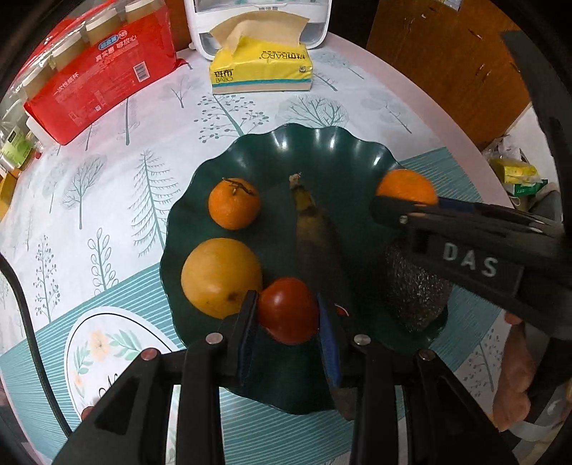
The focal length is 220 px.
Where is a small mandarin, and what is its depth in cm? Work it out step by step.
Pixel: (234, 204)
Edge pixels: (219, 225), (247, 183)
Size in the image = √((247 − 219)² + (225 − 183)²) = 50 px
Real size ≈ 3.7 cm
Distance from the camera = focal length × real size ÷ size in the image = 220 × 3.7 ÷ 50 = 16.3 cm
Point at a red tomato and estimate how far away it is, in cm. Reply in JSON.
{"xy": [287, 315], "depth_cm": 10.3}
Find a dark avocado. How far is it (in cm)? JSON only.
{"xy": [414, 290], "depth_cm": 11.8}
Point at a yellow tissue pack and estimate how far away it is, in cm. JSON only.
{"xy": [260, 68], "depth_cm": 21.1}
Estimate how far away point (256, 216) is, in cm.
16.5
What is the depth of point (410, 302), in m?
0.12
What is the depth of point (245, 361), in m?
0.07
